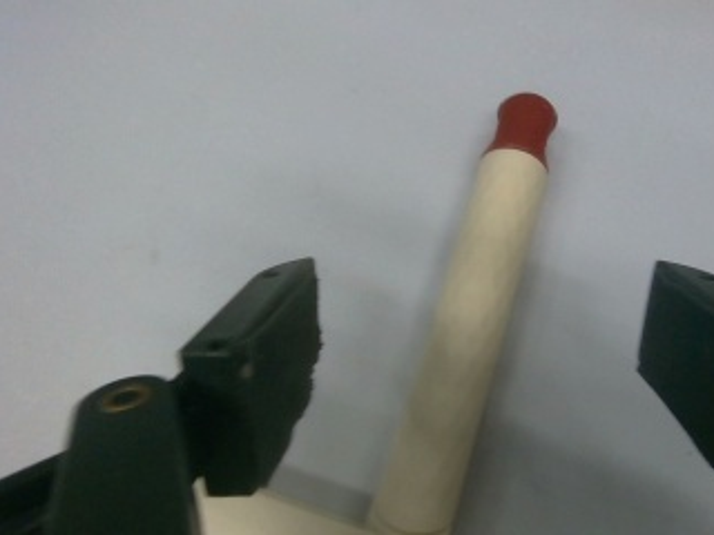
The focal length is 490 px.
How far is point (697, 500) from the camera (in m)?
0.129
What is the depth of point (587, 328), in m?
0.151
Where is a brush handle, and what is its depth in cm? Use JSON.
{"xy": [420, 487], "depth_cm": 12.1}
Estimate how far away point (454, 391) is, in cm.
12.9
